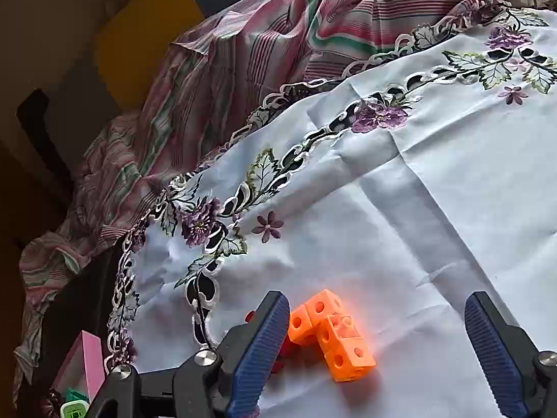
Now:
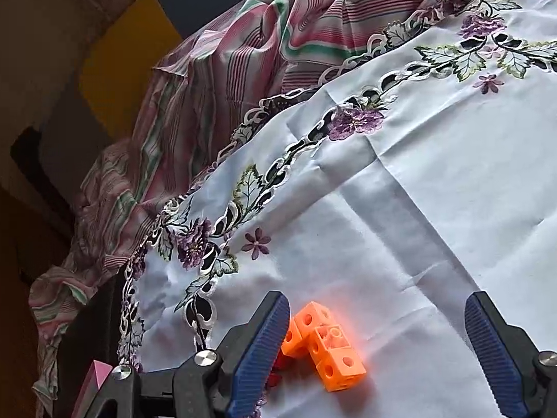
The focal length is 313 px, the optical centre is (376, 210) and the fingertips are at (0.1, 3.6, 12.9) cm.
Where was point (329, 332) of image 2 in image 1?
[341, 321]
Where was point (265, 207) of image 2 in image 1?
[280, 192]
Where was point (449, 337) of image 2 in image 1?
[459, 336]
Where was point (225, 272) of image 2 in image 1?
[233, 253]
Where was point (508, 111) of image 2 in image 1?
[532, 124]
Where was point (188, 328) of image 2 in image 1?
[187, 306]
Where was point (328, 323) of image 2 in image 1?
[340, 312]
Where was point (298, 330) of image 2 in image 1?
[308, 317]
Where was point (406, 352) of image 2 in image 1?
[416, 348]
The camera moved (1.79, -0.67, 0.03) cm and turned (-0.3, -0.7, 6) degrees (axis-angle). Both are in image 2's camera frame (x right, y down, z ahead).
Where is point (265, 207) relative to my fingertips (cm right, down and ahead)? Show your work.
Match in image 1: (280, 192)
Lens distortion: too large to triangulate
Estimated depth ≈ 28.2 cm
Right of the camera ≈ -10.5 cm
Down from the camera ≈ -0.2 cm
Offset = (right, down, depth) − fingertips = (-10.5, -0.2, 28.2) − (0.1, 3.6, 12.9) = (-10.6, -3.8, 15.3) cm
Between the fingers? no
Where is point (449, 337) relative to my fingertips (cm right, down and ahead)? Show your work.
Match in image 1: (459, 336)
Lens distortion: too large to triangulate
Estimated depth ≈ 17.4 cm
Right of the camera ≈ 4.4 cm
Down from the camera ≈ 7.7 cm
Offset = (right, down, depth) − fingertips = (4.4, 7.7, 17.4) − (0.1, 3.6, 12.9) = (4.3, 4.1, 4.5) cm
Between the fingers? no
